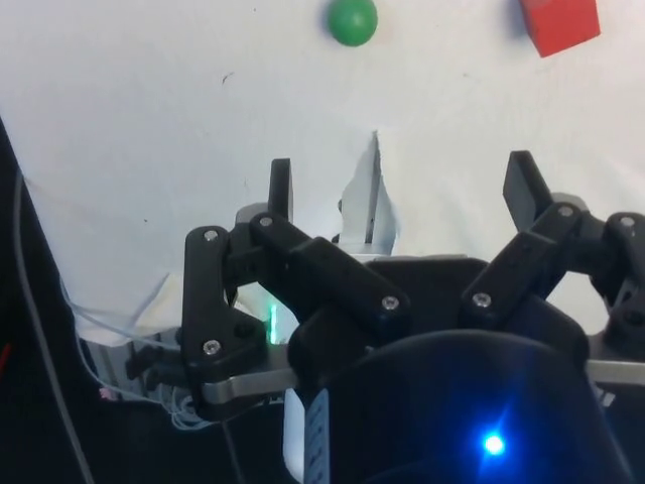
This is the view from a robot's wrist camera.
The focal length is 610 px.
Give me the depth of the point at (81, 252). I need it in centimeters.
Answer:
Its depth is about 75.1 cm.
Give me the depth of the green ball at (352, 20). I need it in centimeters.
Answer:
Its depth is about 50.7 cm.
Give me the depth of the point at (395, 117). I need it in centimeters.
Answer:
Its depth is about 61.6 cm.
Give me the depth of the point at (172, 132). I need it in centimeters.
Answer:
Its depth is about 63.0 cm.
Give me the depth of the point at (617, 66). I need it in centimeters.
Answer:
Its depth is about 57.9 cm.
